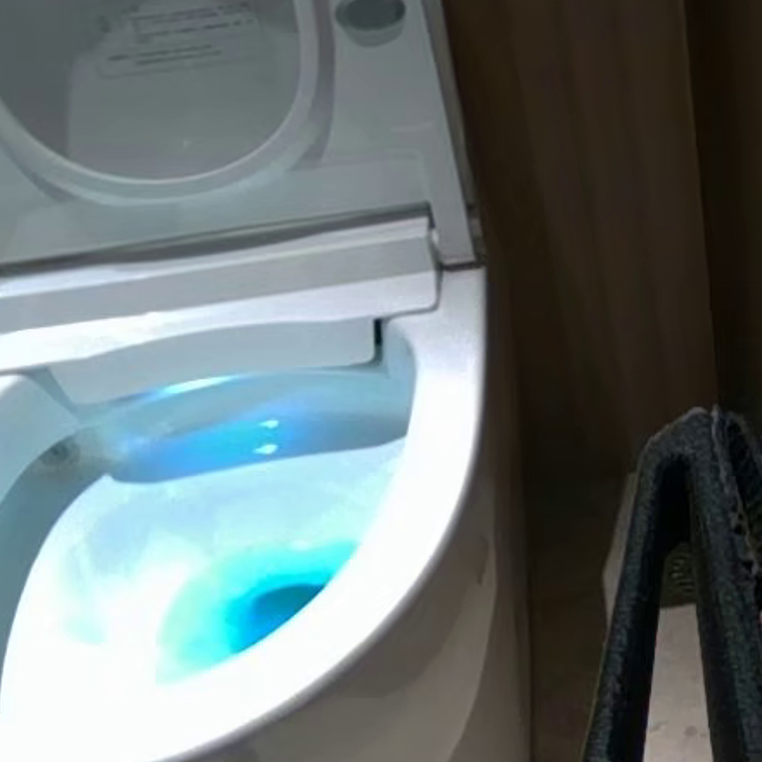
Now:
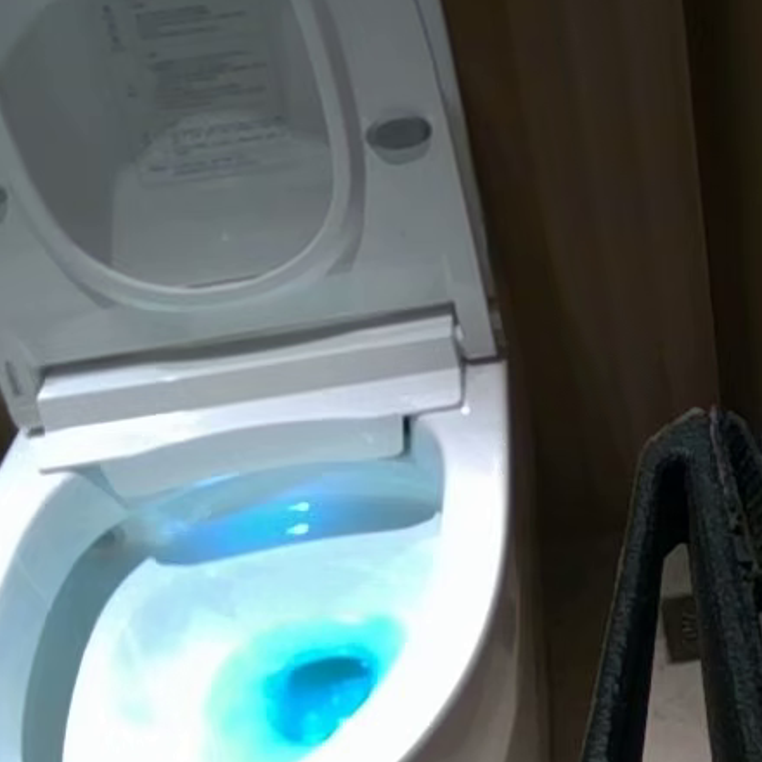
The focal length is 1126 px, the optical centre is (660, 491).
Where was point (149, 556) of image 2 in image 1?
[105, 473]
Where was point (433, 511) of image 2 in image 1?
[404, 424]
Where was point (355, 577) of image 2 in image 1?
[325, 500]
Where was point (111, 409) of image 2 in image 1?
[64, 311]
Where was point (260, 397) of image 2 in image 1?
[223, 300]
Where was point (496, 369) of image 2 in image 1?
[473, 277]
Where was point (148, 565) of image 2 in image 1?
[103, 482]
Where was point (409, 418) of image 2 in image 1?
[380, 321]
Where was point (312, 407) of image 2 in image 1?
[278, 310]
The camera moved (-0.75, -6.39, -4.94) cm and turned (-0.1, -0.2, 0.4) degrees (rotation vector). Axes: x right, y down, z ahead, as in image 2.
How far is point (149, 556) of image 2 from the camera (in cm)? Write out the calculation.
Same point in image 1: (105, 473)
Lens distortion: small
Without the rotation = (105, 473) rotated by (0.1, 0.2, -0.4) degrees = (110, 475)
Parallax in y = 475 - 556 = -81 px
Pixels from centre = 475 - 491 = -16 px
Depth = (focal length · move down - pixels from centre · move ahead) / parallax = (1126 · (-6.39) - (-16) · (-4.94)) / (-81) = (-7195.14 - 79.04) / (-81) = -7274.18 / (-81) = 89.8 cm
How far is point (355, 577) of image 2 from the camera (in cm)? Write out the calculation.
Same point in image 1: (325, 500)
Lens distortion: small
Without the rotation = (325, 500) rotated by (0.1, 0.2, -0.4) degrees = (329, 500)
Parallax in y = 500 - 577 = -77 px
Pixels from centre = 500 - 491 = 9 px
Depth = (focal length · move down - pixels from centre · move ahead) / parallax = (1126 · (-6.39) - 9 · (-4.94)) / (-77) = (-7195.14 - (-44.46)) / (-77) = -7150.68 / (-77) = 92.9 cm
